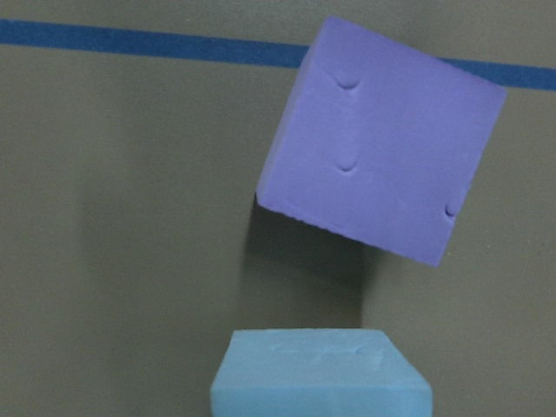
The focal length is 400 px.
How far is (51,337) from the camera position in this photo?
0.182 m

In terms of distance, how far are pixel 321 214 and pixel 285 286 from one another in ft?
0.238

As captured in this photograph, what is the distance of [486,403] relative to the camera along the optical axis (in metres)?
0.204

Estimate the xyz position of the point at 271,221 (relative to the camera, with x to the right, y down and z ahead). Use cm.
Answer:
(-0.3, 0.6, 18.4)

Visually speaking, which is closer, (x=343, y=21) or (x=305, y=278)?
(x=343, y=21)

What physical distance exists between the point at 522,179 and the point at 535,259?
4.0cm

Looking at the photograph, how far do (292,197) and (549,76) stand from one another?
149mm

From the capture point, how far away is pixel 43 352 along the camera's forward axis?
7.18 inches

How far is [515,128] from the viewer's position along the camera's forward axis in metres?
0.187

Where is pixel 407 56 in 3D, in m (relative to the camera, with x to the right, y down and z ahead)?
(0.039, -0.046, 0.121)

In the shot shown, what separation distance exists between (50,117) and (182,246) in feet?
0.257

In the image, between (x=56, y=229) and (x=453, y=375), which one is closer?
(x=56, y=229)

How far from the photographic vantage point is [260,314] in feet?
0.618

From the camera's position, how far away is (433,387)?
0.658ft

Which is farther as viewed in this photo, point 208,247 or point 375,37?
point 208,247

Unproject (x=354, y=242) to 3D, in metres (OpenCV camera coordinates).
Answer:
(0.036, 0.017, 0.188)

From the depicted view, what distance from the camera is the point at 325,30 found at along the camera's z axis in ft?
0.393

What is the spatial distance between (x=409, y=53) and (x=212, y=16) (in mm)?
91

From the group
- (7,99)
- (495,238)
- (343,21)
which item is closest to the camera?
(343,21)

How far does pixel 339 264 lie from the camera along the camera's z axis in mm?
189

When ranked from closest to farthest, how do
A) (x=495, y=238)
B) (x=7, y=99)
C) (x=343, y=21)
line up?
(x=343, y=21) → (x=7, y=99) → (x=495, y=238)

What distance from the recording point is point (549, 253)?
0.196 meters

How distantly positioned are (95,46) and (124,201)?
2.63 inches
